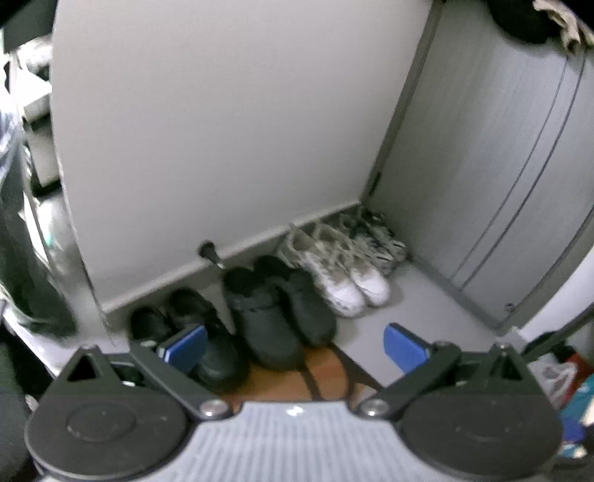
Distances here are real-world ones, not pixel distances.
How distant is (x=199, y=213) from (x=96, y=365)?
19.33 inches

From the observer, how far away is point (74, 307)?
496 mm

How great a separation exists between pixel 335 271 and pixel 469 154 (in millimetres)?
587

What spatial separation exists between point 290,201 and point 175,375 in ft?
2.20

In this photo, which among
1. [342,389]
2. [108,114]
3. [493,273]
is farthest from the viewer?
[493,273]

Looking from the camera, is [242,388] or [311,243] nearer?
[242,388]

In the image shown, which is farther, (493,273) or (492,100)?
(493,273)

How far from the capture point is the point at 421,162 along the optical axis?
826 mm

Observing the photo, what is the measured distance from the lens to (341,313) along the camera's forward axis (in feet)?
2.23

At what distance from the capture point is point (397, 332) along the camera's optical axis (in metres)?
0.12

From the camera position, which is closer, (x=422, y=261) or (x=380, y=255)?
(x=380, y=255)

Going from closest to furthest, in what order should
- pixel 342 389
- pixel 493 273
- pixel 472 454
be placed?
pixel 472 454 < pixel 342 389 < pixel 493 273

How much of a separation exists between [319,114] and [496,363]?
0.63m

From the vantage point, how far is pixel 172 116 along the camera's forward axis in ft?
1.15

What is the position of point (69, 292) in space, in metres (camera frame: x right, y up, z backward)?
(-0.562, -0.074, -0.515)

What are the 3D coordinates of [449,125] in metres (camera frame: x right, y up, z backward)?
(0.506, 0.448, -0.704)

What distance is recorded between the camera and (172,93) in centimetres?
31.9

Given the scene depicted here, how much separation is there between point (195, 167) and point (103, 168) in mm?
177

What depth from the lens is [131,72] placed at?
249mm

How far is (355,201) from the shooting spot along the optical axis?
97.5 centimetres

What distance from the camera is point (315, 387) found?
0.54 meters

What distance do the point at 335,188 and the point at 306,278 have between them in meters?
0.35

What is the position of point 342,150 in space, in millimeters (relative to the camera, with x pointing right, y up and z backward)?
(139, 322, -728)
